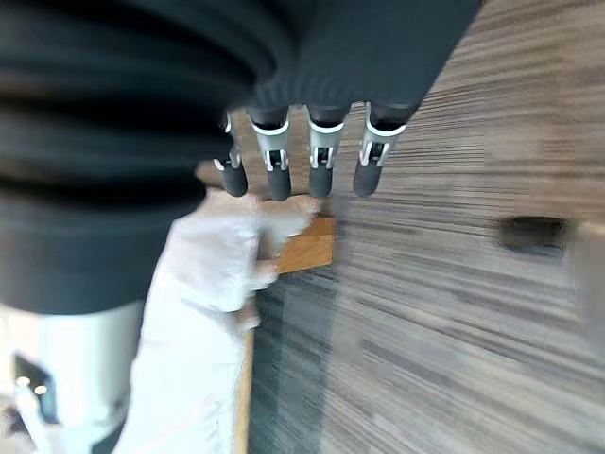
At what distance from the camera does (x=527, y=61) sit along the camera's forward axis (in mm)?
505

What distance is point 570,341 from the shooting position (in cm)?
49.3

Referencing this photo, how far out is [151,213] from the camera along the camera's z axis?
94 mm

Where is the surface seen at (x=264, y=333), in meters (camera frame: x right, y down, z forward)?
(-0.084, 0.323, 1.046)

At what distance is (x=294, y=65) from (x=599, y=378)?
690mm

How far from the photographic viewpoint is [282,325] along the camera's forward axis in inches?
38.52

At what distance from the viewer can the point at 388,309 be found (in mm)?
714

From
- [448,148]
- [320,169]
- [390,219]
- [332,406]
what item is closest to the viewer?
[320,169]

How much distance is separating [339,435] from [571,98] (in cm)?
92.0

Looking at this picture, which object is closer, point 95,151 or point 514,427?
point 95,151

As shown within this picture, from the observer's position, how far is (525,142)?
0.516 m

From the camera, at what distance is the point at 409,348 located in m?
0.689

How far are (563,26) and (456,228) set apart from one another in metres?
0.361

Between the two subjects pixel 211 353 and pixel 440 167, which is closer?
pixel 211 353

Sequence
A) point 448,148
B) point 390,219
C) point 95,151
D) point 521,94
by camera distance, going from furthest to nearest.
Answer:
1. point 390,219
2. point 448,148
3. point 521,94
4. point 95,151

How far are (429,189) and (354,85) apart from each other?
62.0cm

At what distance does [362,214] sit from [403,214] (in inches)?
3.99

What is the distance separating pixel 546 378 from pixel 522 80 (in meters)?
0.519

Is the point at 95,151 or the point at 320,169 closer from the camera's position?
the point at 95,151

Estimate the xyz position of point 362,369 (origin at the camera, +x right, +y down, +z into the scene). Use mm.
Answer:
(194, 334, 782)

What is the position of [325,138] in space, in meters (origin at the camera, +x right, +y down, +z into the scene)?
(0.017, -0.046, 0.135)

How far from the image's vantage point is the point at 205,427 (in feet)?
1.967

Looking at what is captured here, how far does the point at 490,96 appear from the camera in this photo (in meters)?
0.544
